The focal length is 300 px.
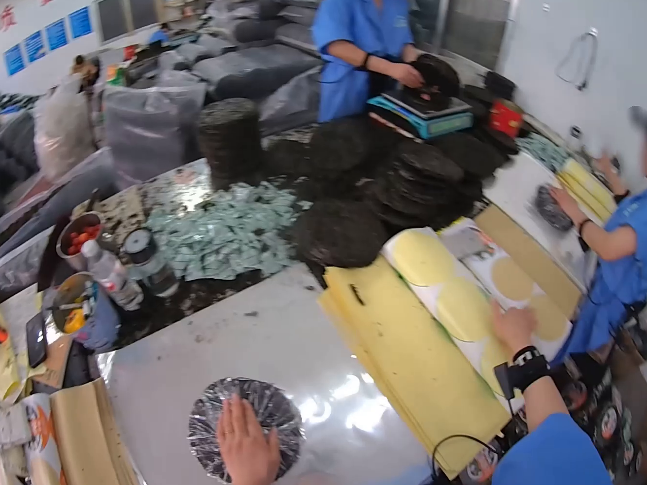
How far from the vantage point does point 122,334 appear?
0.54 metres

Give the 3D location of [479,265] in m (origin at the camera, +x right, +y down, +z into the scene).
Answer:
(0.384, 0.056, 0.664)

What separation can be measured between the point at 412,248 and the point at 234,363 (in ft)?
1.49

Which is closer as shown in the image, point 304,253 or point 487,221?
point 304,253

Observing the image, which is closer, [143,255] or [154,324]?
[143,255]

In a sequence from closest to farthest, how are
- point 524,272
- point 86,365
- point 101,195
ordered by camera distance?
point 86,365
point 524,272
point 101,195

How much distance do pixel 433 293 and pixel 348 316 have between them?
0.19 m

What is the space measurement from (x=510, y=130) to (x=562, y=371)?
3.342 feet

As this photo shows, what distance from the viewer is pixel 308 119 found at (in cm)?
165.9

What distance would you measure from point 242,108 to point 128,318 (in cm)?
64.6

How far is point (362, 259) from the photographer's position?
658mm

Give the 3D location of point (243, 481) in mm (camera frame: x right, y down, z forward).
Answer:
(-120, 360, 331)

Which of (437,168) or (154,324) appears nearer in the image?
(154,324)

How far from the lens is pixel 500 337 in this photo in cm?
49.9

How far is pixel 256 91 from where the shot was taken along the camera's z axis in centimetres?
154.9

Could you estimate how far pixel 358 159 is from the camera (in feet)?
3.27

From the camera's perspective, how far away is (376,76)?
3.431 ft

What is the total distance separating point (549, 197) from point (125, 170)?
208.9cm

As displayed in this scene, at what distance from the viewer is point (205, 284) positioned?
65.1cm

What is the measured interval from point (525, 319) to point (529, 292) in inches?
6.62

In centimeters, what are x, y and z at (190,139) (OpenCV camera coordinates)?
(-65.8, -51.5, 131.3)

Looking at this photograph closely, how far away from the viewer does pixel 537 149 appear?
1124 millimetres

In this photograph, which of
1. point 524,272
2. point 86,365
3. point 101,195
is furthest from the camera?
point 101,195
